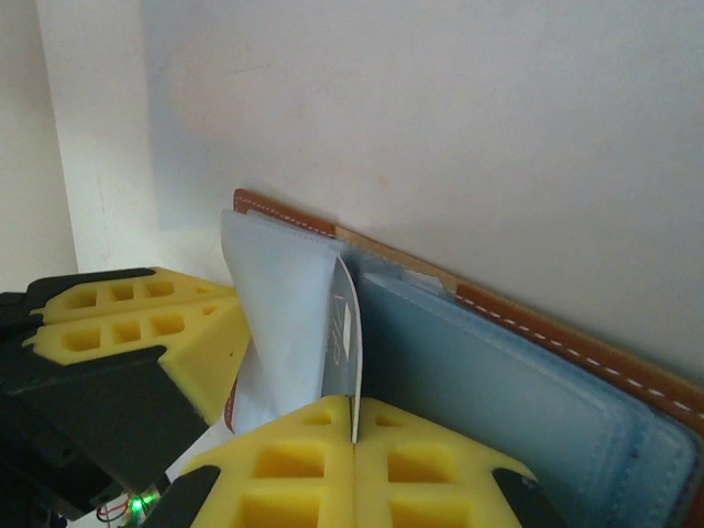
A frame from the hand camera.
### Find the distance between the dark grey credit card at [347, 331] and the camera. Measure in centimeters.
11.3 centimeters

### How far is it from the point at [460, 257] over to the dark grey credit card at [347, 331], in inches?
1.5 inches

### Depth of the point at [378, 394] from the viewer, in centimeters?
11.2 centimeters

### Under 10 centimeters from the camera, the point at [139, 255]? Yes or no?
no

